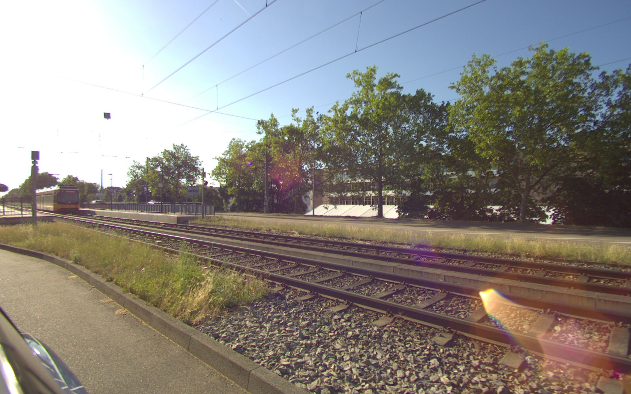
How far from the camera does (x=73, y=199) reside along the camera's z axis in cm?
4450

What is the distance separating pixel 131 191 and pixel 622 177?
270ft

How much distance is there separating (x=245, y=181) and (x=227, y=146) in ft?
29.7

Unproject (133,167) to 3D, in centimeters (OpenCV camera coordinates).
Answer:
(-4151, -649, 7686)

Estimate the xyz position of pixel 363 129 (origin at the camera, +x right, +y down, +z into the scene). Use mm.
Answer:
(4651, -5695, 28840)

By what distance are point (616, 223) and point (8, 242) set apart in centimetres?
3079

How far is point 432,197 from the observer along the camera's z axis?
33114mm

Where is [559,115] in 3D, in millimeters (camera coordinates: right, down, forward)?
(15594, -4891, 20543)

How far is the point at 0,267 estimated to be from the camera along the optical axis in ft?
24.8

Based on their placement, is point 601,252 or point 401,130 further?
point 401,130

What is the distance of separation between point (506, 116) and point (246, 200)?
39372mm

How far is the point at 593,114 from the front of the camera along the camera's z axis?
1799 cm

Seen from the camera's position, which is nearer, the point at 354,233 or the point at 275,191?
the point at 354,233

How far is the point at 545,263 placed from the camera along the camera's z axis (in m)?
6.69

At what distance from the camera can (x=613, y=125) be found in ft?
64.0

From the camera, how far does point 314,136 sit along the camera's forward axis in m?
38.5

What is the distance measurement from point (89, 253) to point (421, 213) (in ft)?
91.9

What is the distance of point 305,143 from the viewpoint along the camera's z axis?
3926 cm

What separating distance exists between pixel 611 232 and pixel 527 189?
32.4ft

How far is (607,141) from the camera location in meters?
18.9

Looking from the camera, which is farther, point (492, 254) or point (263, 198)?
point (263, 198)

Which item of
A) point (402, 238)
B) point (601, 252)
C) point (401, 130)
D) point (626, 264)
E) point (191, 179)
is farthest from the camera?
point (191, 179)

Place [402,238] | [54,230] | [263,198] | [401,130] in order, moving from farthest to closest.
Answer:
[263,198] → [401,130] → [54,230] → [402,238]
